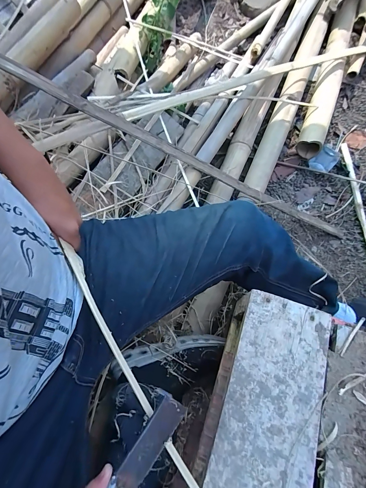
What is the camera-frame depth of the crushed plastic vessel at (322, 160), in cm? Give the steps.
Edge pixels: (310, 169), (332, 147)
Physical size parallel to the image plane: about 10.2 cm
Size in the image = sqrt((332 - 310)^2 + (169 - 147)^2) = 31 px
Focal length: about 250 px
Depth = focal length * physical size / size in the image = 250 * 10.2 / 31 = 82.3 cm
